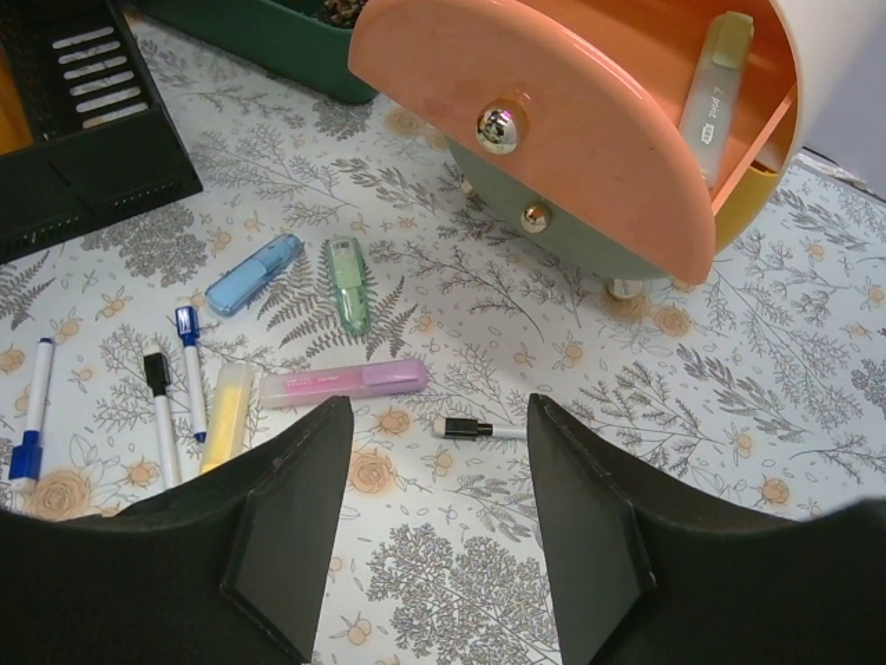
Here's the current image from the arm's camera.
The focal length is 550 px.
Rotate this image 180 degrees: would the pink highlighter located at (296, 388) then appear lower than the green highlighter located at (342, 250)?
no
When the pink highlighter located at (296, 388) is dragged toward the photo's centre, which side of it trails, left or right?
left
